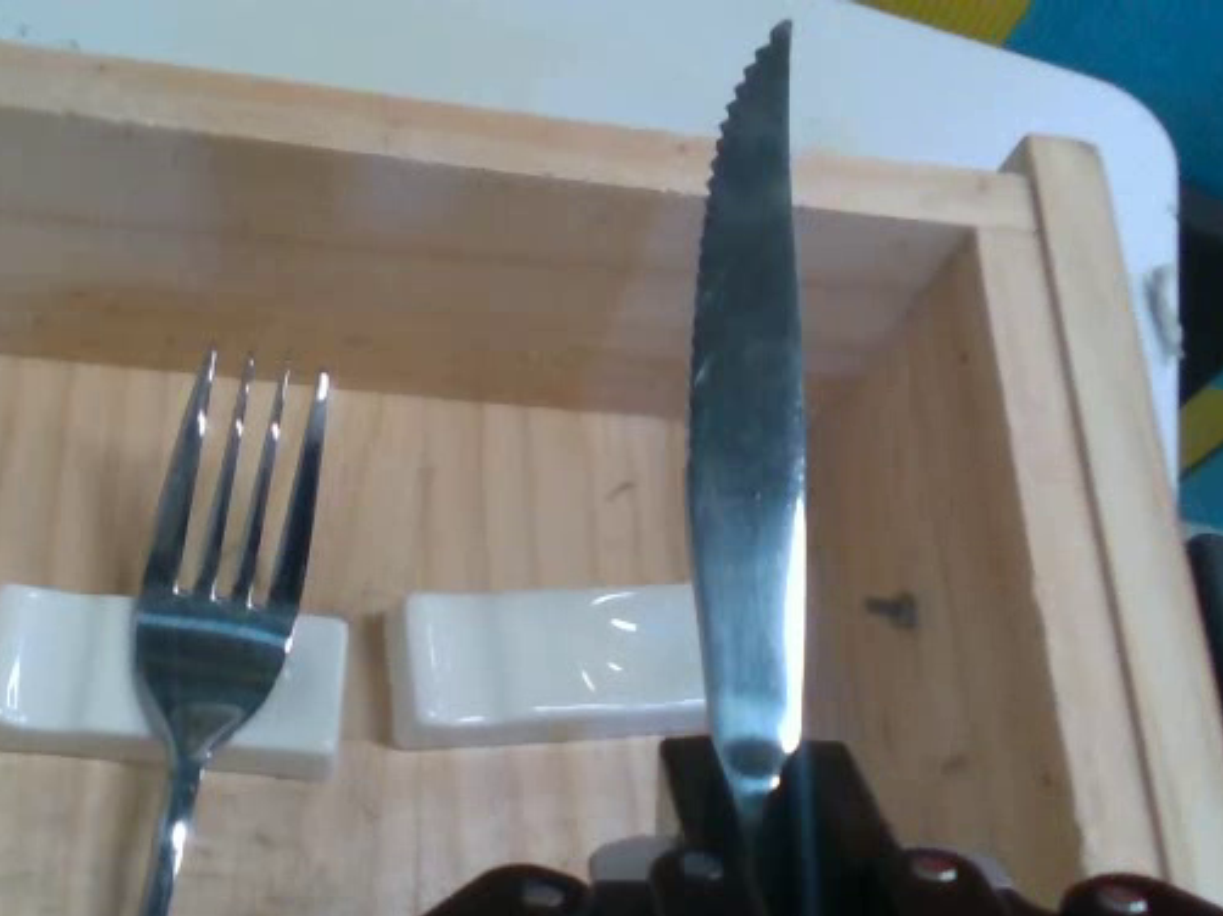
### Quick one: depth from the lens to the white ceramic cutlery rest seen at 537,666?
32.3 centimetres

